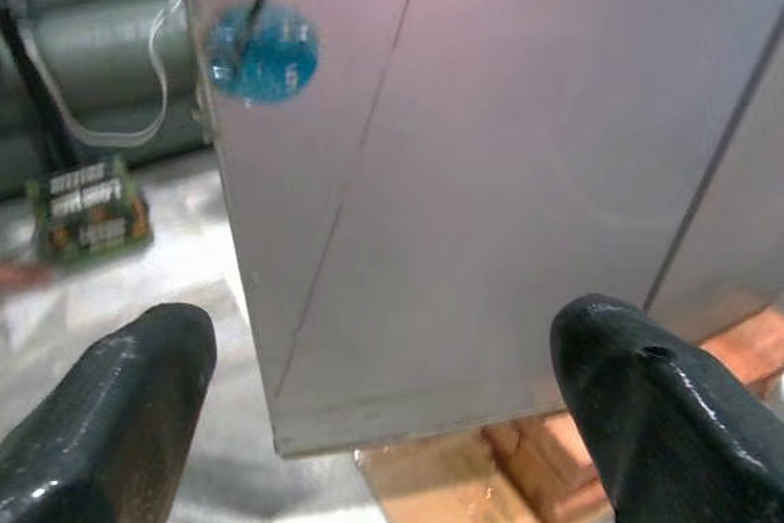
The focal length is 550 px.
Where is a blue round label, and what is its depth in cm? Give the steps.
Location: (261, 53)
Edge pixels: (208, 53), (317, 53)
Apparent size = 317 − 208 = 109 px
Real size ≈ 6.4 cm
Depth = focal length × real size / apparent size = 550 × 6.4 / 109 = 32.3 cm
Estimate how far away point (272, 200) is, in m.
0.389
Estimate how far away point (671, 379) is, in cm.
6.8
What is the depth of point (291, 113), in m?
0.351
